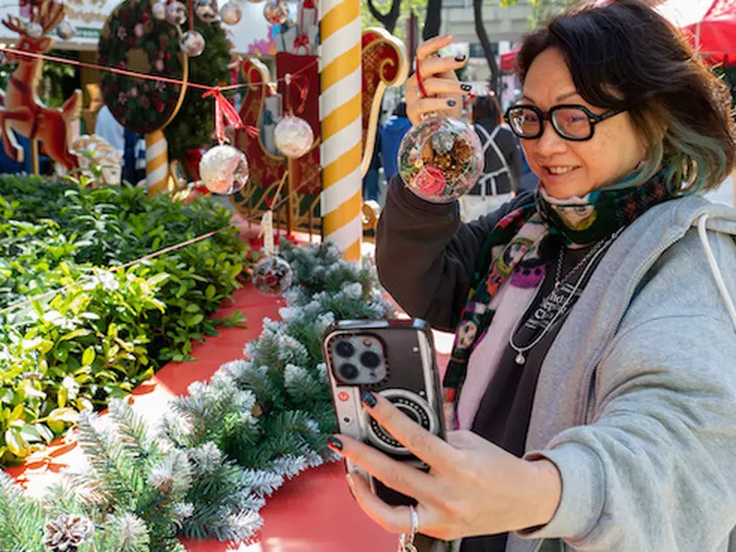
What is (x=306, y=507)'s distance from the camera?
2008 millimetres

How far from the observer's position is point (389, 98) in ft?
76.7

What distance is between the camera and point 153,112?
5018 mm

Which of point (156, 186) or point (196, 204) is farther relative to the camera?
point (156, 186)

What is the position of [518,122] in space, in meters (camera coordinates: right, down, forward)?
(0.26, -0.27, 1.30)

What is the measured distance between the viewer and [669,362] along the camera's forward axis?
0.89 m

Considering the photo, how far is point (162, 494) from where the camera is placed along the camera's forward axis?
64.8 inches

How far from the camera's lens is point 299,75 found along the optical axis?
4123 mm

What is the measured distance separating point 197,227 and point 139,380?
67.8 inches

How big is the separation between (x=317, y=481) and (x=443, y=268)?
0.90 m

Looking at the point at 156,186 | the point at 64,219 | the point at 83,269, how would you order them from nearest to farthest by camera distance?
the point at 83,269 → the point at 64,219 → the point at 156,186

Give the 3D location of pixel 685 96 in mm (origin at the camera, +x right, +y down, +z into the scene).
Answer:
(511, -288, 1211)

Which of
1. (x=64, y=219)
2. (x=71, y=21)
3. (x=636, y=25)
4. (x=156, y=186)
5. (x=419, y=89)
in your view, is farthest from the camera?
(x=71, y=21)

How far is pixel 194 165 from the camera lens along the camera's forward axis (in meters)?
6.04

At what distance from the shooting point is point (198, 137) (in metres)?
6.00

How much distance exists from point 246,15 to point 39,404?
973cm

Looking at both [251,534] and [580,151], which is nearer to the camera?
[580,151]

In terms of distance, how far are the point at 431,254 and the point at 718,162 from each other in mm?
530

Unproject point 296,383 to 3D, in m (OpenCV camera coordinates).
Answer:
(-0.20, 0.31, 2.16)

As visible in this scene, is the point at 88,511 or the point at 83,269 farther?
the point at 83,269

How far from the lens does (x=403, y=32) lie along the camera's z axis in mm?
23308

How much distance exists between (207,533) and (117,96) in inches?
161

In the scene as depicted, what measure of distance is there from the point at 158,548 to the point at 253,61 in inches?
132
